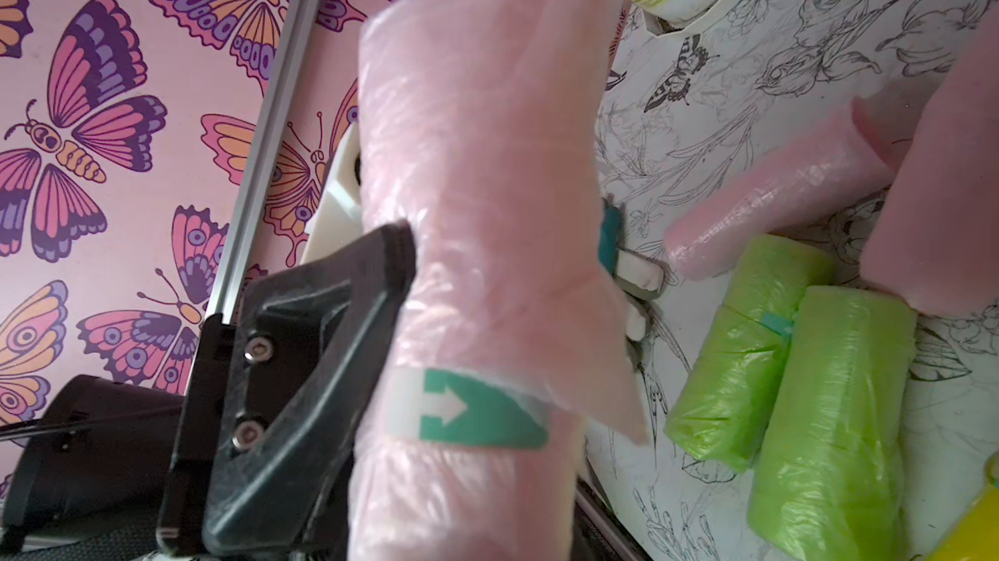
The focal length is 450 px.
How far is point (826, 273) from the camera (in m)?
0.272
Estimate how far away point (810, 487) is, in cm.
22.8
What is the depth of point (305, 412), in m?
0.094
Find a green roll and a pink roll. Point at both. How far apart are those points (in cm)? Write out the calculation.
Green roll: at (720, 412), depth ≈ 28.4 cm
Pink roll: at (810, 178), depth ≈ 27.4 cm
Difference in the image plane ≈ 14.4 cm
Depth difference = 28.4 − 27.4 = 1.0 cm
Distance = √(difference in the image plane² + depth difference²) = √(14.4² + 1.0²) = 14.4 cm
